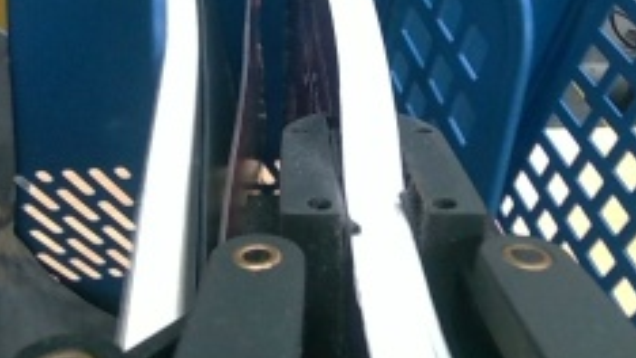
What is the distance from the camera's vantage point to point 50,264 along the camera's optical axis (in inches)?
11.46

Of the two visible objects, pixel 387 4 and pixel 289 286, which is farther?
pixel 387 4

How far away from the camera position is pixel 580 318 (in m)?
0.06

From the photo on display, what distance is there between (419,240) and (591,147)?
0.19 metres

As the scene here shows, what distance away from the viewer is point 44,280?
283 mm

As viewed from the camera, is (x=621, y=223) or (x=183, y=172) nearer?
(x=183, y=172)

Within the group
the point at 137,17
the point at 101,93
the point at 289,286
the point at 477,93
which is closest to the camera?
the point at 289,286

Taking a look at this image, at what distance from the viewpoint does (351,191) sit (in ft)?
0.26

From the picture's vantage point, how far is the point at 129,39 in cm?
20.6

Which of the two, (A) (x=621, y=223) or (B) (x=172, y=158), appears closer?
(B) (x=172, y=158)

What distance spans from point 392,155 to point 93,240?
0.779 ft

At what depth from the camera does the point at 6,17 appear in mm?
190

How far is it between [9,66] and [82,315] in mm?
144

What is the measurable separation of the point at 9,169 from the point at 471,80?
0.18m

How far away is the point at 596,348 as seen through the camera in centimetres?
5.9

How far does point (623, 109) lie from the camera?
0.24 m

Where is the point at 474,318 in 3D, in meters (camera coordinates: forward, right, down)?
(0.076, 0.019, 0.017)

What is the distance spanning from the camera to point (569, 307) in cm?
6.4

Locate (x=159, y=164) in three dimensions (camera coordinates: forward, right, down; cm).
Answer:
(8.1, -2.2, -0.2)

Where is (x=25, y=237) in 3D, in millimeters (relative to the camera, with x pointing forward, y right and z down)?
(272, -136, 27)

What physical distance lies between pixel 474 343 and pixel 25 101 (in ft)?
0.65

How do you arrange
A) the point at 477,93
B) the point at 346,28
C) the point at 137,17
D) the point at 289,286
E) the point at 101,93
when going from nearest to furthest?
the point at 289,286 → the point at 346,28 → the point at 477,93 → the point at 137,17 → the point at 101,93

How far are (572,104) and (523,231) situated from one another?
6.5 cm
